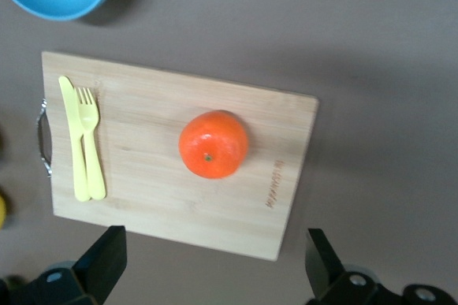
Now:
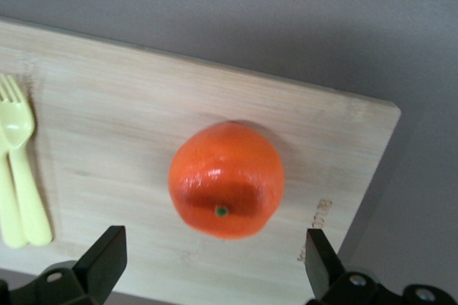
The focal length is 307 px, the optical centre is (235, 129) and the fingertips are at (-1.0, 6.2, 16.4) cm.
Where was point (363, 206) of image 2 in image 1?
[305, 165]
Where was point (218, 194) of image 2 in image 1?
[206, 149]
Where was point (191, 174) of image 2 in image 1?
[191, 138]
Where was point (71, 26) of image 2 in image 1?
[121, 58]
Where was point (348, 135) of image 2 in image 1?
[287, 117]
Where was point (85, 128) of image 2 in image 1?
[128, 119]
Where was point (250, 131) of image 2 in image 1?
[225, 115]
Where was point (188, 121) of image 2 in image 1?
[190, 112]
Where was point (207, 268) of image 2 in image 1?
[207, 214]
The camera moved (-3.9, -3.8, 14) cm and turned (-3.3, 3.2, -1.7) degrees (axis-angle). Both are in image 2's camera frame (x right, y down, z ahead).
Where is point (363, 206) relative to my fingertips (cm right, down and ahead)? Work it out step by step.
Same point in image 1: (305, 165)
Lens distortion: small
With the camera's turn undone = (305, 165) rotated by (3.3, -3.2, 1.7) degrees = (286, 149)
Shift in x = 286 - 363 = -77 px
Pixels from centre = 286 - 235 = 51 px
Depth = (focal length * move right - pixels from centre * move ahead) / shift = (307 * (-3.9) - 51 * 14) / (-77) = (-1197.3 - 714) / (-77) = -1911.3 / (-77) = 24.8 cm
Right of the camera = (x - centre x) * depth / focal length = (363 - 235) * 24.8 / 307 = 10.3 cm
Down from the camera = (y - centre y) * depth / focal length = (206 - 129) * 24.8 / 307 = 6.2 cm
From the fingertips = (right, down, depth) - fingertips = (10.3, 6.2, 24.8) - (-1.0, 6.2, 16.4) = (11.3, 0.0, 8.4) cm
Is that point where the fingertips would close? no
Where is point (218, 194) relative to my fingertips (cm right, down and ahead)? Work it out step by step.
Same point in image 1: (206, 149)
Lens distortion: small
With the camera's turn undone = (206, 149) rotated by (3.3, -3.2, 1.7) degrees = (188, 130)
Shift in y = 130 - 194 = -64 px
Pixels from centre = 130 - 129 = 1 px
Depth = (focal length * move down - pixels from centre * move ahead) / shift = (307 * (-3.8) - 1 * 14) / (-64) = (-1166.6 - 14) / (-64) = -1180.6 / (-64) = 18.4 cm
Right of the camera = (x - centre x) * depth / focal length = (218 - 235) * 18.4 / 307 = -1.0 cm
Down from the camera = (y - centre y) * depth / focal length = (194 - 129) * 18.4 / 307 = 3.9 cm
From the fingertips = (right, down, depth) - fingertips = (-1.0, 3.9, 18.4) - (-1.0, 6.2, 16.4) = (0.0, -2.3, 2.0) cm
Is that point where the fingertips would close? no
